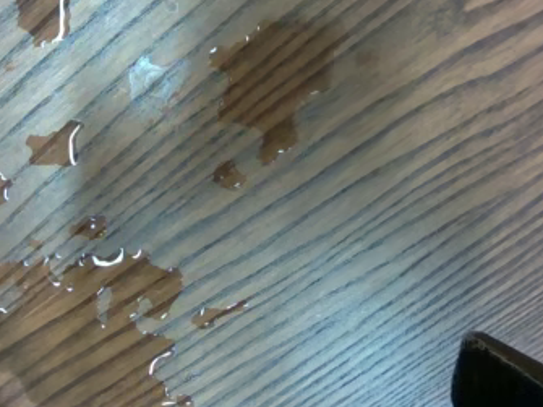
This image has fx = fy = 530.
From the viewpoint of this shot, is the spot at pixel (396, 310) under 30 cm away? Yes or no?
Yes.

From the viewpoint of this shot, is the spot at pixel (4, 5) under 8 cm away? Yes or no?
No.

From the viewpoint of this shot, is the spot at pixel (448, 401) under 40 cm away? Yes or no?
Yes.

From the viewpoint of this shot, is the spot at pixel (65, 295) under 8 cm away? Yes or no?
No.

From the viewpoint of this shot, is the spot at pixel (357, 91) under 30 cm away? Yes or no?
Yes.

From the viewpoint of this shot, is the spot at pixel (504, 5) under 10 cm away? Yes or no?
No.

